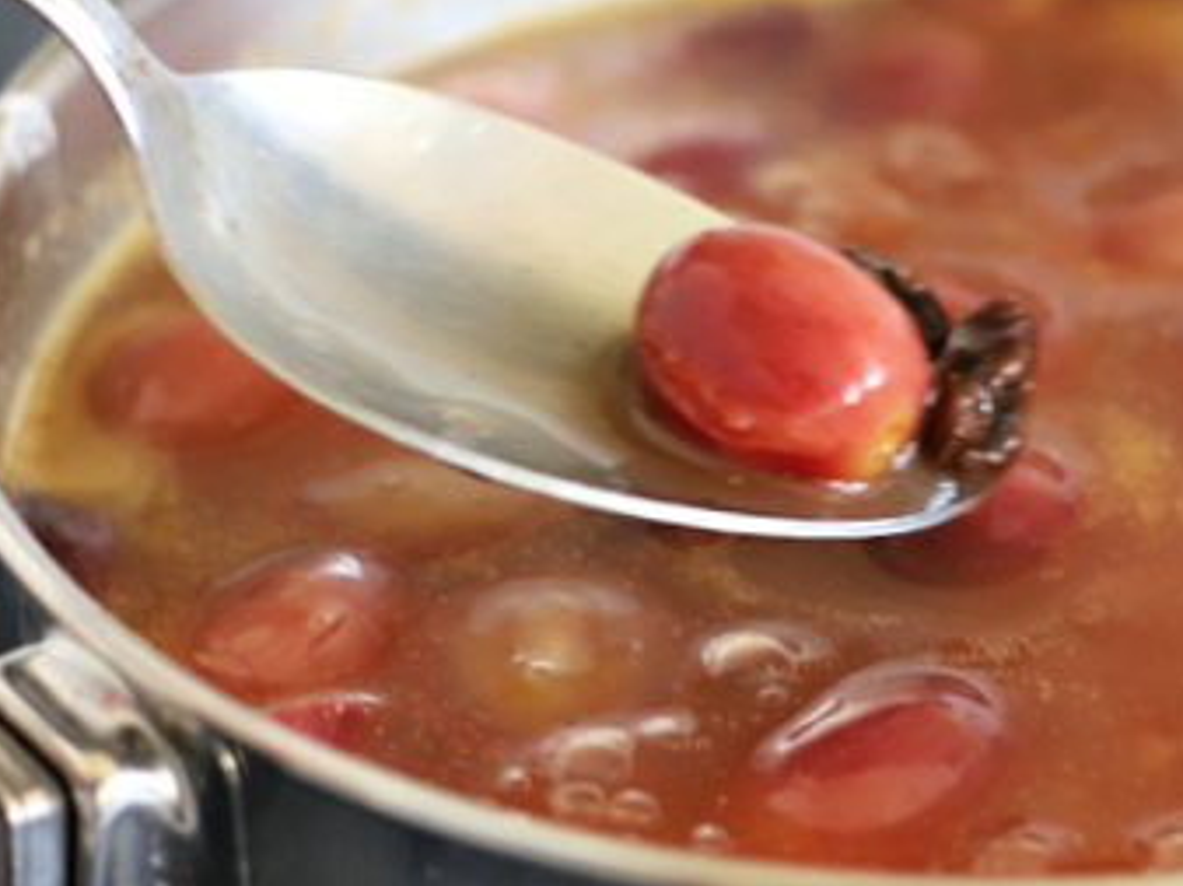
Distance (the red grape near (782, 355), pixel (271, 166)) (centimetres) = 5
pixel (43, 688) distance from viewpoint (centimetres) = 36
depth reading for pixel (271, 166) (centimetres) = 43
depth to the red grape near (782, 355) (centimetres) = 41
lens-to-pixel (806, 285) distance (centimetres) = 41
camera-to-pixel (439, 320) distance (centimetres) = 43
distance between pixel (43, 688) and pixel (806, 285) (centimetres) = 7
